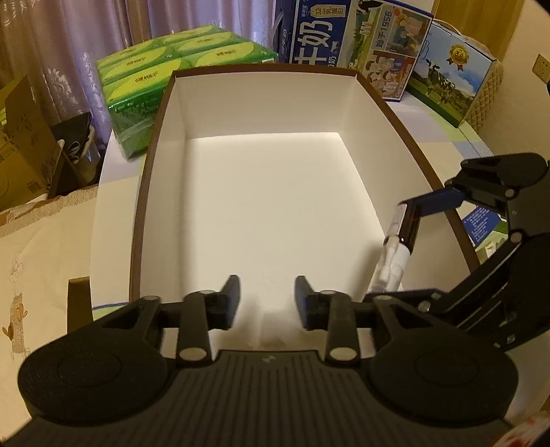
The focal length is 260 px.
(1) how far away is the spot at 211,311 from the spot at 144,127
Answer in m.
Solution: 0.302 meters.
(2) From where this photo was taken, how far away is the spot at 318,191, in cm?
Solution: 32.6 centimeters.
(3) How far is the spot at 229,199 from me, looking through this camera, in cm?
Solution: 31.0 centimeters.
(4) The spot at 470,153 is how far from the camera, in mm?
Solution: 421 millimeters.
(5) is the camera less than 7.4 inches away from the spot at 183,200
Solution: No.
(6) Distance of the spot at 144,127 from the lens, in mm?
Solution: 306 millimeters.
